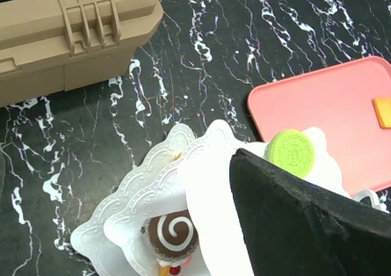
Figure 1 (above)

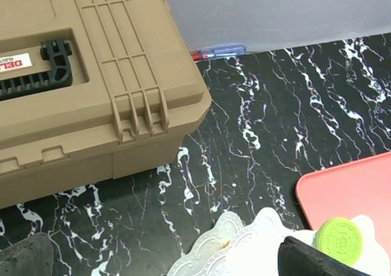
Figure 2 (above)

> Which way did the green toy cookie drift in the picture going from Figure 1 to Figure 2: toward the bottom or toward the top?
Toward the bottom
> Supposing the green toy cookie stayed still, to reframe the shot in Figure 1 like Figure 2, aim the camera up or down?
Up
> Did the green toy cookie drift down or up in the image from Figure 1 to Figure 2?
Down
